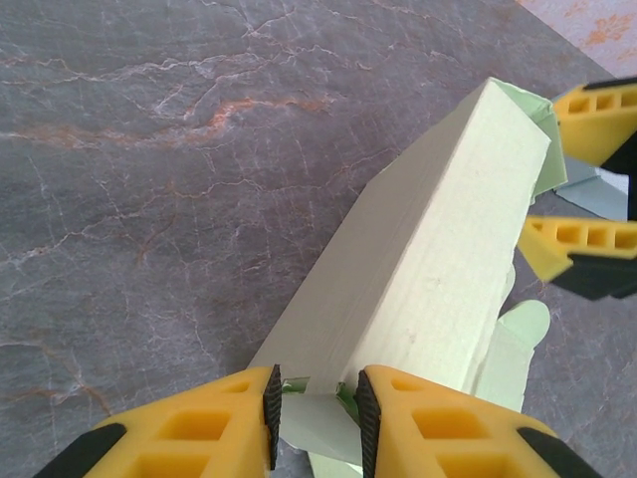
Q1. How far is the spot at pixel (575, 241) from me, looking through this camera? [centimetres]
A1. 19.9 centimetres

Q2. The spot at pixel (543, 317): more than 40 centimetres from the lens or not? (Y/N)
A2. N

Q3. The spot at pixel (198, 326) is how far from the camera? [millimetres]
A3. 175 millimetres

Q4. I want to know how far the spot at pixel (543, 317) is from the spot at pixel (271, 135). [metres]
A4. 0.267 metres

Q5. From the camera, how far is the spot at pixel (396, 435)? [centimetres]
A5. 6.0 centimetres

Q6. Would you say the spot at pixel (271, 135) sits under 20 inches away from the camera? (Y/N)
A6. Y

